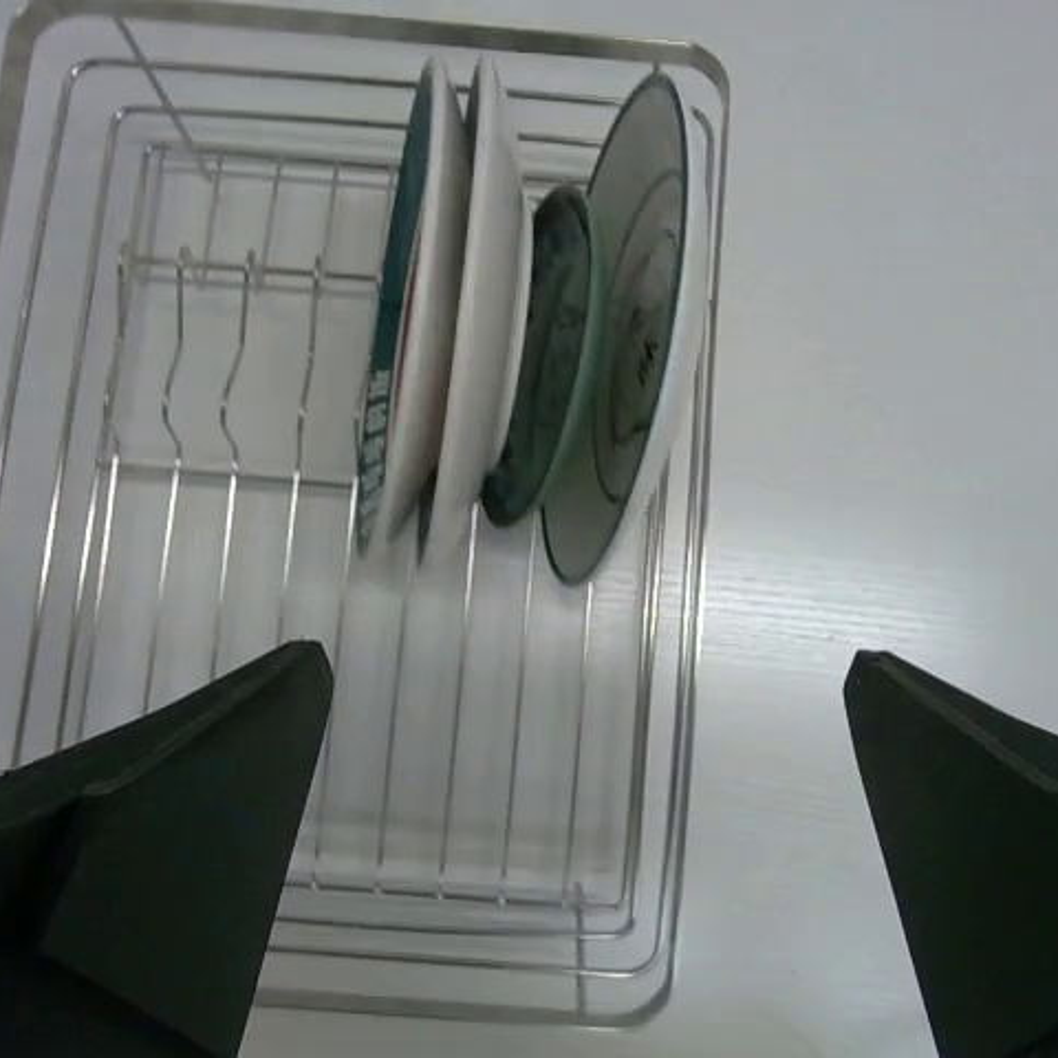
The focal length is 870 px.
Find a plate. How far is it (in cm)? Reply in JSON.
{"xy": [646, 186], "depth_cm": 35.1}
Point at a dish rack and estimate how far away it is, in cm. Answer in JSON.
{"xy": [142, 516], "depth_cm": 44.7}
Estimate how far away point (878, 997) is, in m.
0.429
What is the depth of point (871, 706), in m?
0.135
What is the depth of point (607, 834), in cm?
43.4
